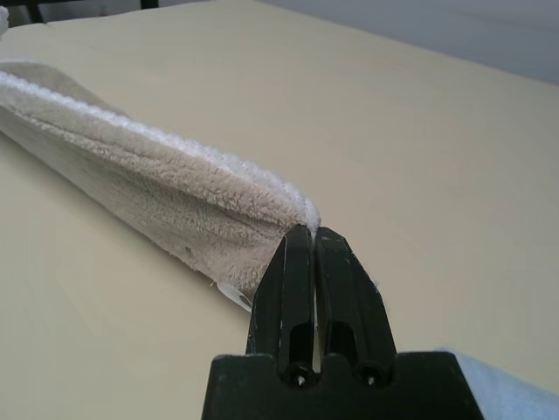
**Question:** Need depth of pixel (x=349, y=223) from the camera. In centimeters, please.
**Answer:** 35.5 cm.

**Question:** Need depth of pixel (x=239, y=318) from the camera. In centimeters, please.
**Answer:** 24.4 cm.

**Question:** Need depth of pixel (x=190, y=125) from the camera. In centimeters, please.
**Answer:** 46.1 cm.

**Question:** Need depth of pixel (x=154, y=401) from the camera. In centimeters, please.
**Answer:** 20.5 cm.

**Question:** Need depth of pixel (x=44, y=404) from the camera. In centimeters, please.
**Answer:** 19.4 cm.

